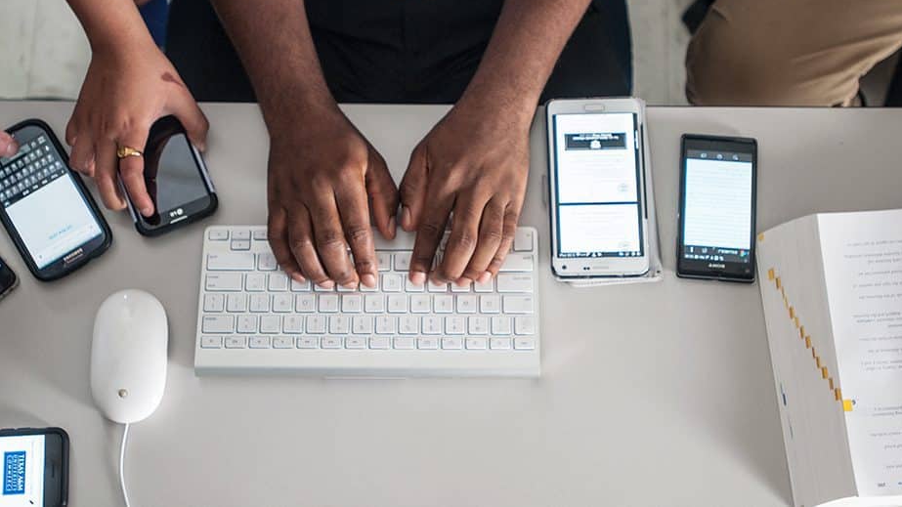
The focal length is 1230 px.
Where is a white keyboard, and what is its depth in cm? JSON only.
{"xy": [362, 316], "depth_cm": 102.1}
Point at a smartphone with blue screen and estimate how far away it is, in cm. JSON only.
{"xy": [717, 208], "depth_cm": 105.9}
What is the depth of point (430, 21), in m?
1.290
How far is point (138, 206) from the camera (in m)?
1.050
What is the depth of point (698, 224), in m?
1.055
